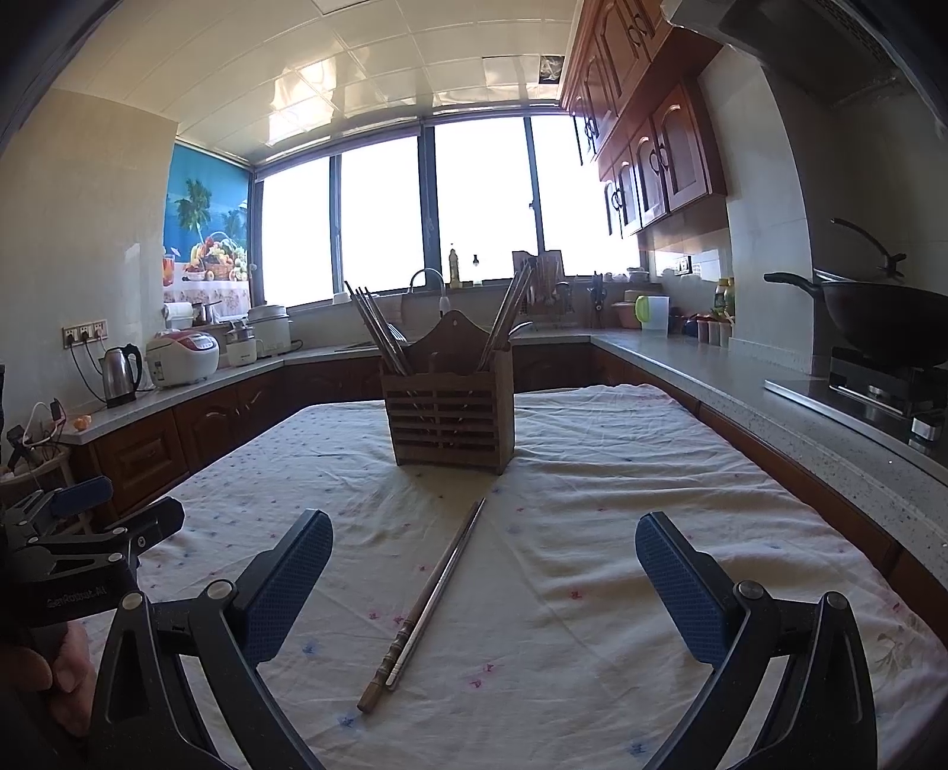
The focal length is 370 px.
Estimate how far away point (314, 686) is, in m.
0.143
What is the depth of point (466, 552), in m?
0.275
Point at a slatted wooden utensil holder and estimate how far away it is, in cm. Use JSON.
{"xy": [449, 413], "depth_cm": 41.1}
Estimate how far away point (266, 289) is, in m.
2.222
